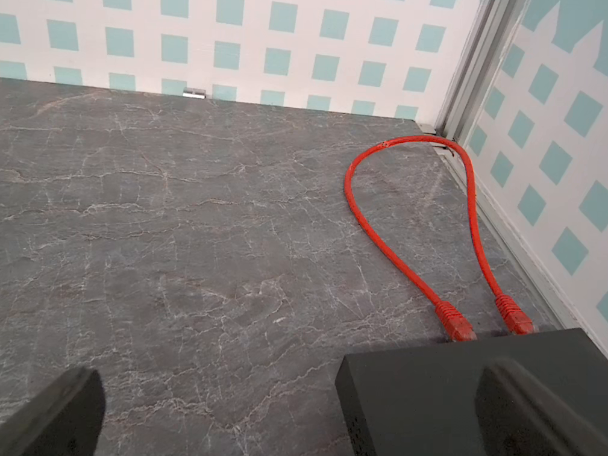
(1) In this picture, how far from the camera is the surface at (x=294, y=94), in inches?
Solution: 19.8 in, roughly.
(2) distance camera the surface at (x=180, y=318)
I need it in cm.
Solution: Around 25.3 cm.
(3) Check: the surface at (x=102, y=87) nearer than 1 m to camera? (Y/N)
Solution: Y
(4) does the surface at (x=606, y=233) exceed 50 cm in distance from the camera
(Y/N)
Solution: N
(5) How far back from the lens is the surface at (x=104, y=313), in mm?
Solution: The camera is 244 mm from the surface at (x=104, y=313).
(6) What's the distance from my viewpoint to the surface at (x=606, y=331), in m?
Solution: Somewhere near 0.364 m.
